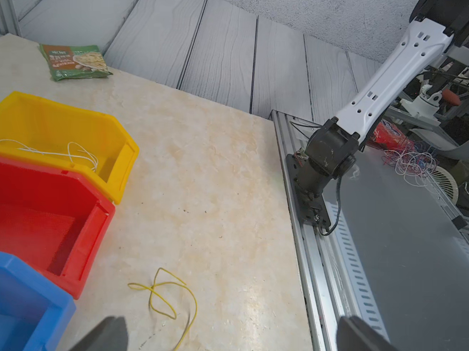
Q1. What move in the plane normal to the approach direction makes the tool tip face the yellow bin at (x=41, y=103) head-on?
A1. 266 mm to the left, 34 mm up

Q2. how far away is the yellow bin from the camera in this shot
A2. about 346 mm

